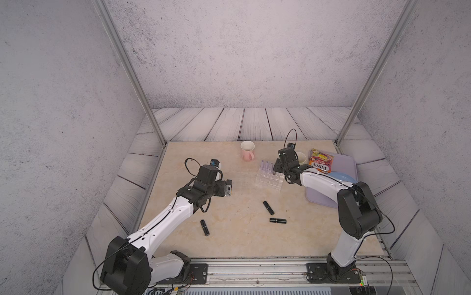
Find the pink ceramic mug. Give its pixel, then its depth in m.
(248, 147), 1.086 m
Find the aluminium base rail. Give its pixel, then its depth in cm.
(279, 272), 75.8 cm
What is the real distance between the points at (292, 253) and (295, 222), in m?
0.138
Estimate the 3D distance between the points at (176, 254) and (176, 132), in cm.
76.8
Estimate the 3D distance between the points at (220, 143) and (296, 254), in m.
0.767
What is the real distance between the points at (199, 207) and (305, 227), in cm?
54.3
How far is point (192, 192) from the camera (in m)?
0.587
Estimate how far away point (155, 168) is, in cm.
116.0
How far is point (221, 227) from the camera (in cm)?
87.3
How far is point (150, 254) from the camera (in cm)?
43.5
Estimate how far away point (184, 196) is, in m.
0.568
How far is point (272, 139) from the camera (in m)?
1.265
